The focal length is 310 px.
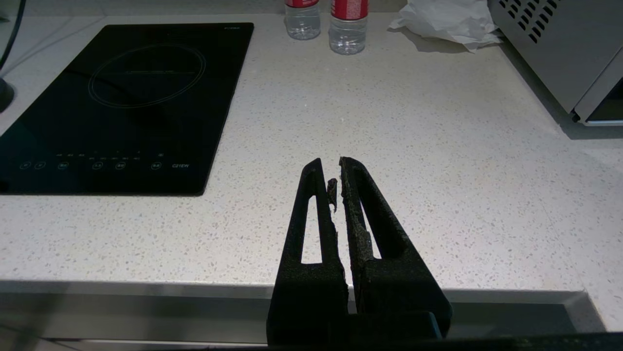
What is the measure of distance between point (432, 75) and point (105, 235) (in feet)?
1.623

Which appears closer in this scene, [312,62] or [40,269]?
[40,269]

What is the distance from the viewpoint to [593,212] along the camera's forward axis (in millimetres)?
332

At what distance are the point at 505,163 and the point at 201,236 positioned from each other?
0.361 meters

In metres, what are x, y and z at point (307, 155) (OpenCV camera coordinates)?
(-0.006, -0.025, 0.389)

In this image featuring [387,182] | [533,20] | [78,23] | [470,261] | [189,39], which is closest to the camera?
[470,261]

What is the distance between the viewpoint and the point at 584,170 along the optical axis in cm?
36.9

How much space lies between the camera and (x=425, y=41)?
0.565 meters

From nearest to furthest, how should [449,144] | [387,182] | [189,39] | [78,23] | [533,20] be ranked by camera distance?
[387,182], [449,144], [533,20], [189,39], [78,23]

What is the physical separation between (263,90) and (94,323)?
38.9 centimetres

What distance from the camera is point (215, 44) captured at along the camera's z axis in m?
0.564

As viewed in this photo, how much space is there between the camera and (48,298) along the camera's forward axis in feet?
1.094

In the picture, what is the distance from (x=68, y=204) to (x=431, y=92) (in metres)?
0.494

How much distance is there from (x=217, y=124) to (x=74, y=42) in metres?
0.404

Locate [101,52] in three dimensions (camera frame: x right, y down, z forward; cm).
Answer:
(-37.7, -22.1, 55.6)

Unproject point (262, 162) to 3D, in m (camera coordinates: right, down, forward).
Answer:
(-0.061, -0.017, 0.384)

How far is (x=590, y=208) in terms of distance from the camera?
0.334 m

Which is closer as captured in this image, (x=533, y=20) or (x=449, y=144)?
(x=449, y=144)

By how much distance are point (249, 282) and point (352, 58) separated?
40.6 cm

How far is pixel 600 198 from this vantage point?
1.123ft

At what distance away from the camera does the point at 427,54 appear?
1.765ft

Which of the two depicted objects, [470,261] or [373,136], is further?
[373,136]

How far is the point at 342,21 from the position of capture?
1.637ft
